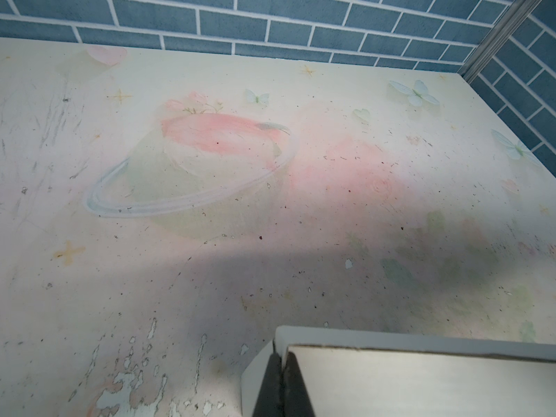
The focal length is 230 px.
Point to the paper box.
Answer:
[443, 382]

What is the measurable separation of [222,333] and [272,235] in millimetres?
110

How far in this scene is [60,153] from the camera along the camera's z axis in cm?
27.4

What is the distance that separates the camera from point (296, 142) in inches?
14.42

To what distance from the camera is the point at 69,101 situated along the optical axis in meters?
0.316

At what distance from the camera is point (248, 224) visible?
0.275 meters

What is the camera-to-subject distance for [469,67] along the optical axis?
2.208 feet

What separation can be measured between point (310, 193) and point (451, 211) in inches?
9.17

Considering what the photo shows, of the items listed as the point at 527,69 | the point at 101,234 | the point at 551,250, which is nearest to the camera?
the point at 101,234

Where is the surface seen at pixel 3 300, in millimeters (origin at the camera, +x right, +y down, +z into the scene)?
(-229, 71, 192)

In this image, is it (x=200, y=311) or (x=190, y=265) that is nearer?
(x=200, y=311)

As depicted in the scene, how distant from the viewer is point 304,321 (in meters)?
0.230

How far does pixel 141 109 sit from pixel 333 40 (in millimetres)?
413

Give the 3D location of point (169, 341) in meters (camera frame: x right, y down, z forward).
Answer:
(-0.095, 0.110, 0.199)

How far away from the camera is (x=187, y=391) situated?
0.183 meters

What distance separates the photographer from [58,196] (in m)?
0.247

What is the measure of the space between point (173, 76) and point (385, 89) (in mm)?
413

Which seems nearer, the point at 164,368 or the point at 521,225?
the point at 164,368
